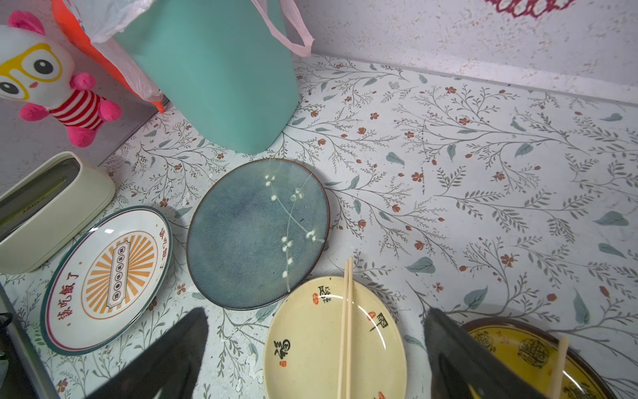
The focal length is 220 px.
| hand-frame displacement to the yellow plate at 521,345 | Right 0.203 m, down 0.136 m, forward 0.075 m. |
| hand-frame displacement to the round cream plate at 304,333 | Left 0.016 m, down 0.167 m, forward 0.106 m. |
